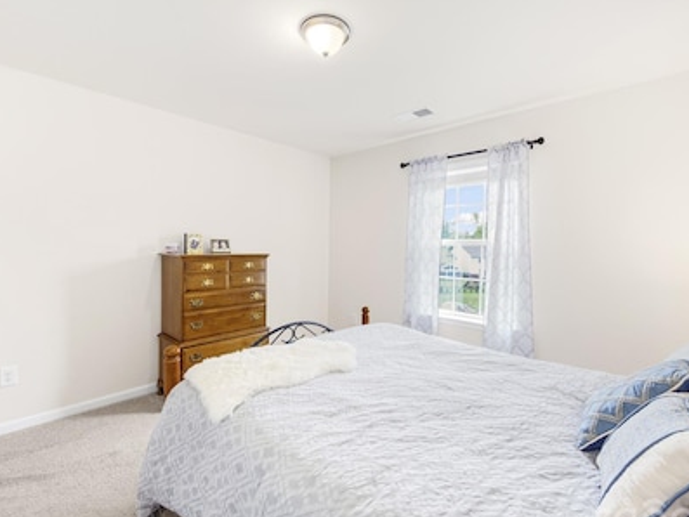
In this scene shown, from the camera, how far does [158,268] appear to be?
3.40m

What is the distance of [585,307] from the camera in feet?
10.0

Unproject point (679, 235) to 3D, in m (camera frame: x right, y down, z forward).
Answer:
(2.31, -0.16, 2.66)

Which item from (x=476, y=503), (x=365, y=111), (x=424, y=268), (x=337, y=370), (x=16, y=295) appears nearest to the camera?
(x=476, y=503)

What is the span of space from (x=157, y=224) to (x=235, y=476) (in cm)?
268

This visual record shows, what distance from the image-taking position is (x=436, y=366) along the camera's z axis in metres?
1.95

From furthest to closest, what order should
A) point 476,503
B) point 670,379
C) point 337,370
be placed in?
point 337,370
point 670,379
point 476,503

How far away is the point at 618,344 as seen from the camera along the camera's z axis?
2909 millimetres

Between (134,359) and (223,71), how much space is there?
2436 mm

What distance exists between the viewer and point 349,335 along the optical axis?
241cm

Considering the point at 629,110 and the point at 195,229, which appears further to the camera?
the point at 195,229

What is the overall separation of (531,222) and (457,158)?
36.9 inches

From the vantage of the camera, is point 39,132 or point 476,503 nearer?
point 476,503

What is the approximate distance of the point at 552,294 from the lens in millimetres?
3216

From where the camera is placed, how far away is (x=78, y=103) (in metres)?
2.89

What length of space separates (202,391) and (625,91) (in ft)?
11.2

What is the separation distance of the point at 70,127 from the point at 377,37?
2.36 meters

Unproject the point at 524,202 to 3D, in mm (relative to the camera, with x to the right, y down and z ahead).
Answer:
(1534, -481, 3272)

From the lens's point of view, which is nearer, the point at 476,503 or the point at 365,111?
the point at 476,503

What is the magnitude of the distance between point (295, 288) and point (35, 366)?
8.21ft

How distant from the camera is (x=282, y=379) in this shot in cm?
161

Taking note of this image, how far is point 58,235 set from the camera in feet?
9.30

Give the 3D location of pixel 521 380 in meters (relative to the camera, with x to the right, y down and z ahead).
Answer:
(0.80, 0.55, 1.75)
